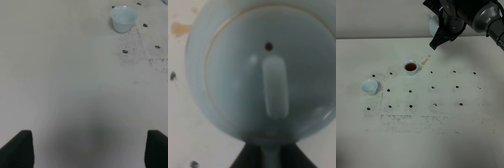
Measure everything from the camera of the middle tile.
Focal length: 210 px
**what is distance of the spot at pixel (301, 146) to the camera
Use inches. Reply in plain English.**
About 12.7 in from the camera.

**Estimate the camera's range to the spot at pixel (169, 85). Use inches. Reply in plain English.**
I'd estimate 10.2 in.

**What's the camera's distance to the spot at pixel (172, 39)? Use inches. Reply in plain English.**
About 10.2 in.

